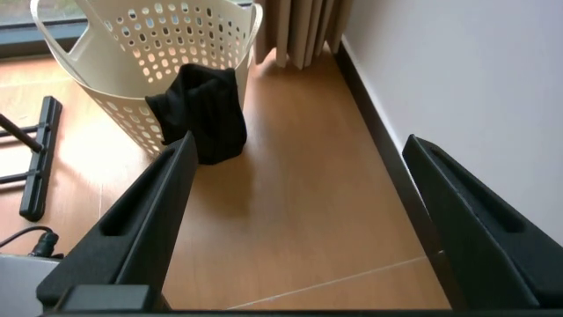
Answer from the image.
For the log: distance between the point at (377, 93) and the point at (475, 44), in m?

0.355 metres.

is the point at (257, 265) nearer to camera compared to the point at (324, 166)
(yes/no)

Yes.

Work out how far the point at (377, 93) is from the camera's viewpoint. Give it in m.

0.910 metres.

